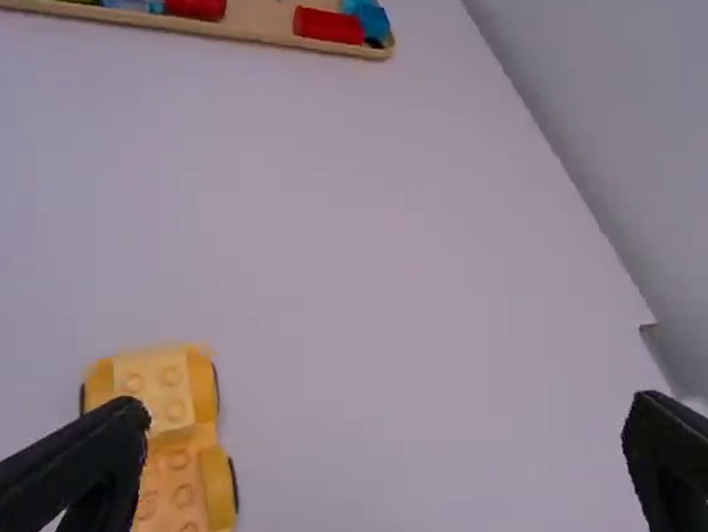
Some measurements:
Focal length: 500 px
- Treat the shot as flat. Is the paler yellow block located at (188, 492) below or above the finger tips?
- Below.
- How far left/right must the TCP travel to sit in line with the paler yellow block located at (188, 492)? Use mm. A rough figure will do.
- Left by 88 mm.
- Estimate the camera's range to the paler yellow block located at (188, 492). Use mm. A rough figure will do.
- 220 mm.
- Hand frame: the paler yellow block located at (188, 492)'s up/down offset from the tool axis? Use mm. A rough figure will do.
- Down by 124 mm.
